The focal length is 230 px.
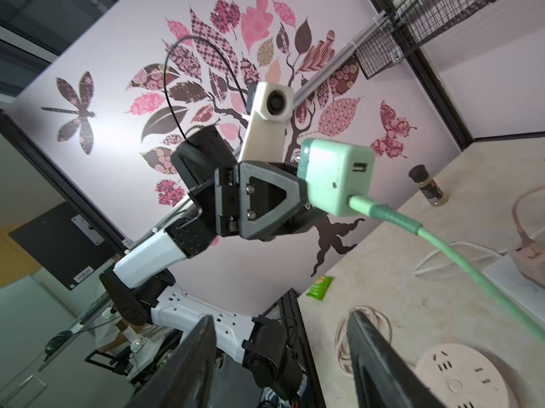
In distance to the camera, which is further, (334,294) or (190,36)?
(334,294)

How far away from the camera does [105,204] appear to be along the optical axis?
0.69 meters

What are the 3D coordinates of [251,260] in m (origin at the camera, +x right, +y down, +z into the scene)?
(-0.066, 0.171, 0.764)

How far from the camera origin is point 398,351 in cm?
39.0

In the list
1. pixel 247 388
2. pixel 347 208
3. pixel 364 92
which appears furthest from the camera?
pixel 364 92

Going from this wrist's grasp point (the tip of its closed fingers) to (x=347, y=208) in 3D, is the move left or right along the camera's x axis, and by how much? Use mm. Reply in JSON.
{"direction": "right", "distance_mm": 40}

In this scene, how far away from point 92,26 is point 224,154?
65.2 cm

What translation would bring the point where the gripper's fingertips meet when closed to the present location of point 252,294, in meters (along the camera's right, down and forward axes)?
(-0.069, 0.235, 0.688)

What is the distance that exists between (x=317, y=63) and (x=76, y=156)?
0.74 meters

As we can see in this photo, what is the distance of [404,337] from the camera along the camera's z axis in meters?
0.40

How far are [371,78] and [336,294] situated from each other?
23.21 inches

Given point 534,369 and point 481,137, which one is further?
point 481,137

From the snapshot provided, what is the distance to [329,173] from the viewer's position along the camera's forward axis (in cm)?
13.5

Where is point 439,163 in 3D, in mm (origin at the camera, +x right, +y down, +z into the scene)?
(566, -130, 744)

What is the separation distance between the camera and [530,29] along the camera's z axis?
42.7cm

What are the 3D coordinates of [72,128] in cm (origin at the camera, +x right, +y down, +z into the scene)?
(-55.2, -19.7, 65.2)

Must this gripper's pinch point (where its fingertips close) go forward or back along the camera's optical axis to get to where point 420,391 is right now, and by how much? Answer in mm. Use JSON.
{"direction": "back", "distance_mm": 35}

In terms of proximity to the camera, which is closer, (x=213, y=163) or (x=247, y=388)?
(x=213, y=163)

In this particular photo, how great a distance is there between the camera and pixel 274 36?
0.64m

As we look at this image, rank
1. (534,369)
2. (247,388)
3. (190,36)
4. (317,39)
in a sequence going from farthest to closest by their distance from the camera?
(317,39) → (247,388) → (190,36) → (534,369)

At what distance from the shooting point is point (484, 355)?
30.4 cm

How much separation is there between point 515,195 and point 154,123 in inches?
34.72

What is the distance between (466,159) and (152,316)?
2.858 feet

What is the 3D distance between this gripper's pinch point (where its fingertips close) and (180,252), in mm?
298

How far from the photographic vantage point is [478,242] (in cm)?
42.5

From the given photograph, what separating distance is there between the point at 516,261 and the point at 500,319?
0.09 m

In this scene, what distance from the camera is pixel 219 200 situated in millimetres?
221
